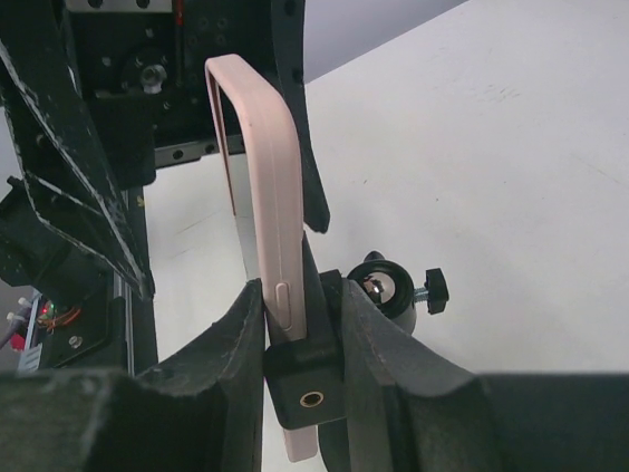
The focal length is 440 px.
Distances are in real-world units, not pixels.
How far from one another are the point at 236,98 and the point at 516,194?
1.196ft

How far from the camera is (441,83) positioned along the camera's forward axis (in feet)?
1.92

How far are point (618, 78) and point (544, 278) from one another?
0.29m

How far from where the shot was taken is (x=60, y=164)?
0.604 feet

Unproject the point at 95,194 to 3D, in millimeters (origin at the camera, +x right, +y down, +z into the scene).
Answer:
(-84, -16, 165)

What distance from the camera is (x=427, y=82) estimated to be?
0.60 m

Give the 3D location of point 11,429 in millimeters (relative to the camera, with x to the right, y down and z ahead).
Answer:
(-22, 14, 31)

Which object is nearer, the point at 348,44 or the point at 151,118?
the point at 151,118

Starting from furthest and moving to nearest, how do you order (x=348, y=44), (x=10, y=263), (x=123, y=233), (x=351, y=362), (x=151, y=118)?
(x=348, y=44), (x=10, y=263), (x=151, y=118), (x=123, y=233), (x=351, y=362)

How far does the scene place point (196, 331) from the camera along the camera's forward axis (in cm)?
42.6

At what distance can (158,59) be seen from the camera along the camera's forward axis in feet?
0.65

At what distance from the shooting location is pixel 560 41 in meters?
0.56

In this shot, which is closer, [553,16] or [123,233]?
[123,233]

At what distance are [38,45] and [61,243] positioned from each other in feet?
1.18

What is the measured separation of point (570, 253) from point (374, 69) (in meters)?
0.44

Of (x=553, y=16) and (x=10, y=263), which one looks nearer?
(x=10, y=263)

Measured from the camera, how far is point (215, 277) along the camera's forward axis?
471 mm

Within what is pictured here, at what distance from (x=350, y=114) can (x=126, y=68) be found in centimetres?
44.6

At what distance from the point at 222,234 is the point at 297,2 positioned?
34.3 cm

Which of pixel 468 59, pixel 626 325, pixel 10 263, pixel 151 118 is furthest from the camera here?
pixel 468 59

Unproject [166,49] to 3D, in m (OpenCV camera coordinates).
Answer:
(-0.068, -0.086, 0.199)

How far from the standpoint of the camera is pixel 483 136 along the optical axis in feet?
1.58

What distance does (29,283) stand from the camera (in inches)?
17.76
